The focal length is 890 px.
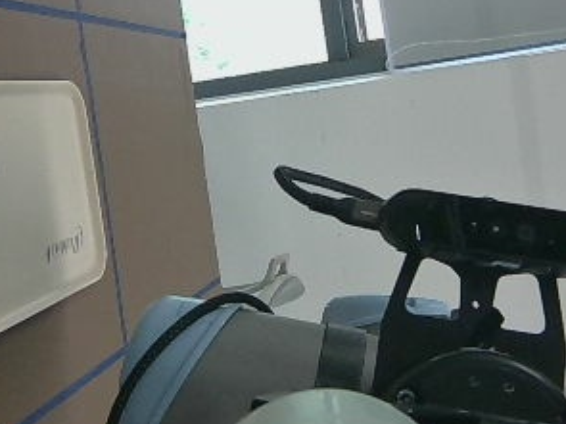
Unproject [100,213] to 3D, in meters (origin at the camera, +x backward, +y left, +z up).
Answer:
(-1.037, 0.210, -0.002)

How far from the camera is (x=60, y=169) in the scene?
0.95m

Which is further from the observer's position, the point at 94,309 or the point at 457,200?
the point at 94,309

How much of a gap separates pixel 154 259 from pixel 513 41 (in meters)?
1.61

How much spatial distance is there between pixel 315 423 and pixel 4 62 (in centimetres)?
76.4

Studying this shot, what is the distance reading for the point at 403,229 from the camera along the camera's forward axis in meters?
0.37

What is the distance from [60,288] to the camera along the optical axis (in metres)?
0.93

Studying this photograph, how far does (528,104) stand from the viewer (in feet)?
8.11

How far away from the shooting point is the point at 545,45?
8.028 ft

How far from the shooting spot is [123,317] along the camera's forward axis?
107.2cm

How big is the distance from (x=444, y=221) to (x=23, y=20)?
66.5 centimetres

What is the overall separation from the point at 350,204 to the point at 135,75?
2.752ft

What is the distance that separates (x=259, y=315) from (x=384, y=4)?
2169 mm

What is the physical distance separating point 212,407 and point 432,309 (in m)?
0.13

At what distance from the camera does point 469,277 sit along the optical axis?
1.205 feet

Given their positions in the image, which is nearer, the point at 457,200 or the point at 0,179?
the point at 457,200

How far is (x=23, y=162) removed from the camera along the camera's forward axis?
87.5 cm

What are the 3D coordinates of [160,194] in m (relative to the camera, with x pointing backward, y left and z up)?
(-1.231, 0.169, 0.024)

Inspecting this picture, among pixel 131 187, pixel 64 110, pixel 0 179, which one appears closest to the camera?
pixel 0 179

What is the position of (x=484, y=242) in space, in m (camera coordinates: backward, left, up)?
(-0.357, -0.080, -0.012)

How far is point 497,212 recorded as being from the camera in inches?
14.02

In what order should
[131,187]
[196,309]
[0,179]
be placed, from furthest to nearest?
1. [131,187]
2. [0,179]
3. [196,309]
